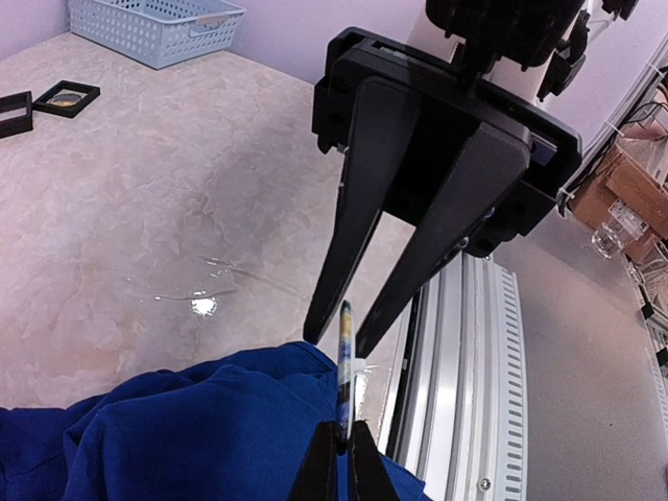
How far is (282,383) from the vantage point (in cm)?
19.4

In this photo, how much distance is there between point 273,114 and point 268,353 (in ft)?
1.16

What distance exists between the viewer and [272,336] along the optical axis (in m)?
0.27

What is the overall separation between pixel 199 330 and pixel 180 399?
11.1 centimetres

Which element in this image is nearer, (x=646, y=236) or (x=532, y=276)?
(x=532, y=276)

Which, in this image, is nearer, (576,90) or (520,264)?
(520,264)

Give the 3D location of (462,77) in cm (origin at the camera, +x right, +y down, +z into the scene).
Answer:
(4.2, -5.5, 10.4)

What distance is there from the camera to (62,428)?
15.5cm

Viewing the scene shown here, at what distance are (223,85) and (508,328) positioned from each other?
0.51 meters

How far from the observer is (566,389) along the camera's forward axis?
1.088 ft

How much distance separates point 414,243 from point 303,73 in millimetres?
658

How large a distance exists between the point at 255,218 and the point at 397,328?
166mm

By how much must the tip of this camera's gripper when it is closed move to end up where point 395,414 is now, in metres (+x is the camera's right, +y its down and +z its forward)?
(0.048, 0.078, 0.170)

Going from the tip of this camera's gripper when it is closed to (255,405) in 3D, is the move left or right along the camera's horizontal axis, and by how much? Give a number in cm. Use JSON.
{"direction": "left", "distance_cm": 3.7}

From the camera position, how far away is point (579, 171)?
613mm

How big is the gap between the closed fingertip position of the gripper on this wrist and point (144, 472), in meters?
0.08

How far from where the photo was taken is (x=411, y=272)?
93 millimetres

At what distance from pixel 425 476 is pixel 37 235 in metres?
0.37

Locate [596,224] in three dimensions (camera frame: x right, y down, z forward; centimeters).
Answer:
(57.3, -4.8, 65.4)

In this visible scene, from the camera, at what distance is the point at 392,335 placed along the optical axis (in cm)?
30.9

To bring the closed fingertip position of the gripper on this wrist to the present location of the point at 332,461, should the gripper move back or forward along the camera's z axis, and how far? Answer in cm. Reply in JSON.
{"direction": "back", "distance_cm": 2.4}

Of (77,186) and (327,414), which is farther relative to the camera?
(77,186)

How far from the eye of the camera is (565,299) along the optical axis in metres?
0.44

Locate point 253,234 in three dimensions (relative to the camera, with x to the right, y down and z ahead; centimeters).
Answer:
(-7.3, -1.2, 32.9)

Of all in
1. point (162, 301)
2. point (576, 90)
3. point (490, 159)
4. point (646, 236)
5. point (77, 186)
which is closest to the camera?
point (490, 159)

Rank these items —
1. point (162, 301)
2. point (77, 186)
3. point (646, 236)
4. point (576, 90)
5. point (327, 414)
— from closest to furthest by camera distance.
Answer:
point (327, 414)
point (162, 301)
point (77, 186)
point (576, 90)
point (646, 236)

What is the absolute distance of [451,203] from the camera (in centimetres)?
9.5
